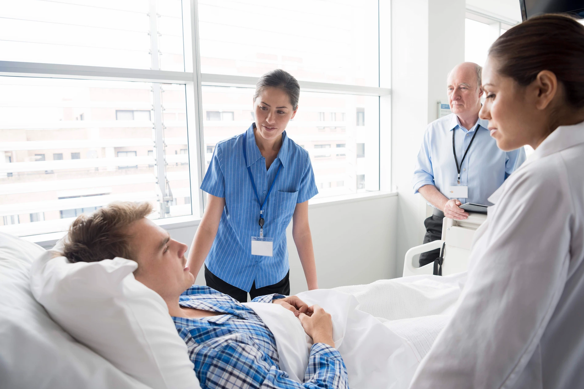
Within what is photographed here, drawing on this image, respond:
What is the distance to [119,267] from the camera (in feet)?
2.45

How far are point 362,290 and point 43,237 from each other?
181 centimetres

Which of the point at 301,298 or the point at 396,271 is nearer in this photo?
the point at 301,298

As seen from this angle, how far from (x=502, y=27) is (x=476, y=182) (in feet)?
10.6

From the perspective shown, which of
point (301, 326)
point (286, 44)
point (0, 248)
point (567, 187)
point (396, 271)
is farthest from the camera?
point (396, 271)

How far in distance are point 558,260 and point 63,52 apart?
2572mm

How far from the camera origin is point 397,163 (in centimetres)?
366

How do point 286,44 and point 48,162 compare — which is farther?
point 286,44

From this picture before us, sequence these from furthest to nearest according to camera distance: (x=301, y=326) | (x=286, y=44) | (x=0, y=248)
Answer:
1. (x=286, y=44)
2. (x=301, y=326)
3. (x=0, y=248)

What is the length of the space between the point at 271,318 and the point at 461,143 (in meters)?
1.89

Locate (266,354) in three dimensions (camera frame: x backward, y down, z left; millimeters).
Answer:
(-1111, 486, 76)

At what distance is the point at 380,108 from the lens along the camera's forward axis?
3.73 m

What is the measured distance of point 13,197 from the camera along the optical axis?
2111mm

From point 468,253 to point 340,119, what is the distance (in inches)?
77.6

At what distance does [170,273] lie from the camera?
1119 mm

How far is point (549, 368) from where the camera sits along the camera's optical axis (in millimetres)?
736

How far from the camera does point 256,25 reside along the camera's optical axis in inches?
115

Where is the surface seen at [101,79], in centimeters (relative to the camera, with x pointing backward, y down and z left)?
(-221, -70, 115)

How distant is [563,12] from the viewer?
2192 mm

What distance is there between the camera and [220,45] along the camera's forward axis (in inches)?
107

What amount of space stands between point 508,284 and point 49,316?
96 cm

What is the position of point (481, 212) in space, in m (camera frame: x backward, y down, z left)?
(-1.91, 0.09, -0.99)

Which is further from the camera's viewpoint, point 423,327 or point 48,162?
point 48,162
